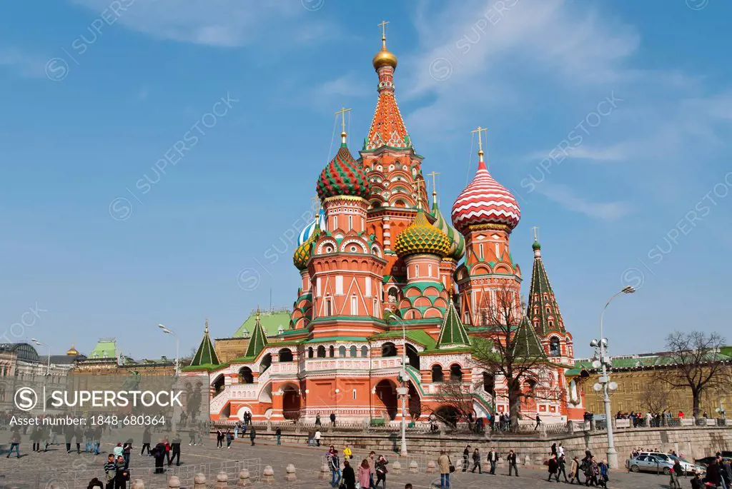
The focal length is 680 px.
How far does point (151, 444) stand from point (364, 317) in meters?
18.2

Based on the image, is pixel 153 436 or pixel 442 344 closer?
pixel 153 436

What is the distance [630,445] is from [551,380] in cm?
595

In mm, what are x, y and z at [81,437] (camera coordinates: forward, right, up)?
(29578, -12384, -8422)

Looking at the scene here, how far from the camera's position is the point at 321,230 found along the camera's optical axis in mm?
50781

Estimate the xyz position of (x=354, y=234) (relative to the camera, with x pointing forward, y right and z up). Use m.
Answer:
(46.19, -0.80, 0.68)

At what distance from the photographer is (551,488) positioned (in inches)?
870

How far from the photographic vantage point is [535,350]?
40.8 meters

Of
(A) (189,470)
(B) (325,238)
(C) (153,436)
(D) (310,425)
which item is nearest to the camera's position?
(A) (189,470)

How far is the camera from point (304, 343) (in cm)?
4534

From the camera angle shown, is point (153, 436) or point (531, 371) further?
point (531, 371)

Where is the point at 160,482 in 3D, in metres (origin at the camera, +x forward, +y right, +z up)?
(20.25, -6.12, -7.08)

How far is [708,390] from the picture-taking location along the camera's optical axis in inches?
2808

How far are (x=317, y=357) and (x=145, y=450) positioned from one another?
52.5ft

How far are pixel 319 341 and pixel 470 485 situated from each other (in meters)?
22.5

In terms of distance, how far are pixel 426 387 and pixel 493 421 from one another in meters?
6.09

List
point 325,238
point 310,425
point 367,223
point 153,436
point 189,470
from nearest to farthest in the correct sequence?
point 189,470, point 153,436, point 310,425, point 325,238, point 367,223

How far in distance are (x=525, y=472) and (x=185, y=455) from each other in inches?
548

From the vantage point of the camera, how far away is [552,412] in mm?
42094

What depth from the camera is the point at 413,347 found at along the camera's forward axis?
148ft

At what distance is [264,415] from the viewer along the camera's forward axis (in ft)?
153

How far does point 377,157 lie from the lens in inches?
2267

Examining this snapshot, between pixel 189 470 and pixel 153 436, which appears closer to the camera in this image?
pixel 189 470
